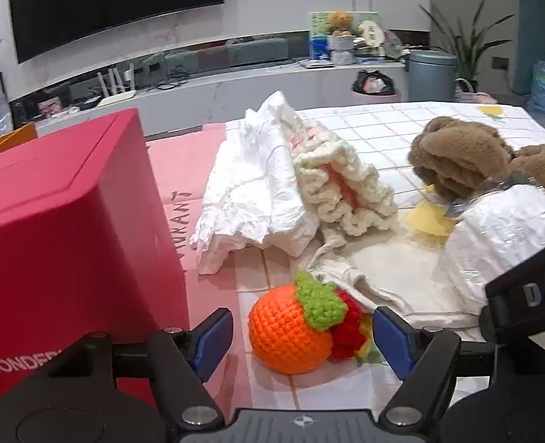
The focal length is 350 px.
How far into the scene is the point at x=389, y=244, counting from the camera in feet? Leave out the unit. 0.8
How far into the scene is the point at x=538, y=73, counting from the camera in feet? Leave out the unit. 5.9
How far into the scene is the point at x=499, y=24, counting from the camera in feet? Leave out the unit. 5.6
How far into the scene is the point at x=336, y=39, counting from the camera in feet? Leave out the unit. 5.4
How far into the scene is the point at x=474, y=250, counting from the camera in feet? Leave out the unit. 0.5
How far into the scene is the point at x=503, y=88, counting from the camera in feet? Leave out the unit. 6.6
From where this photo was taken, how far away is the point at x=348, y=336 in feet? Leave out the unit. 0.5
